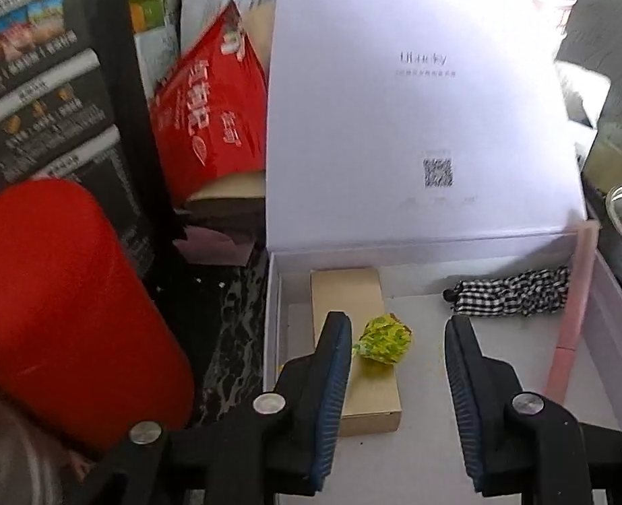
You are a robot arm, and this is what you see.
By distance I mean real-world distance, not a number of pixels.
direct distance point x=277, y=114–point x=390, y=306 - 152 mm
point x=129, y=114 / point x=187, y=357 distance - 163 mm
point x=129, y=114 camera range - 228 mm
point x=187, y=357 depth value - 275 mm
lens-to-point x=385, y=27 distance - 271 mm
